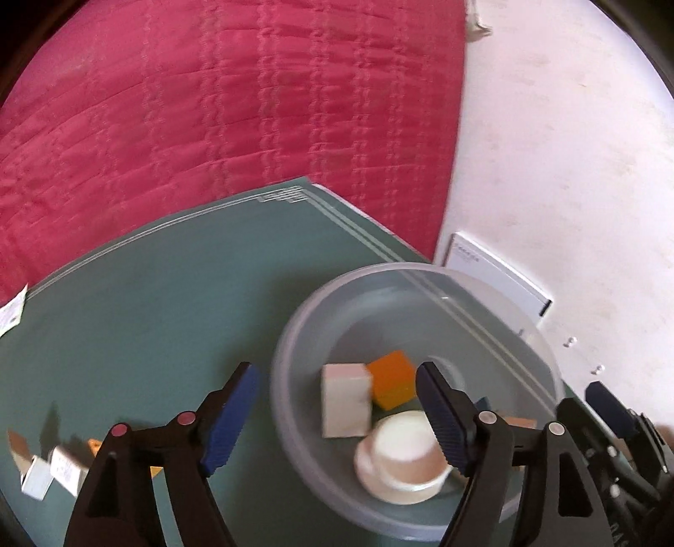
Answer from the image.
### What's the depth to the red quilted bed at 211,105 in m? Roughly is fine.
0.30 metres.

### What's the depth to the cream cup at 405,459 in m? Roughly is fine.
0.12 metres.

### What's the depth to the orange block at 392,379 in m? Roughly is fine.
0.15 metres.

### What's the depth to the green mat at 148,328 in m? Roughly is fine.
0.21 metres.

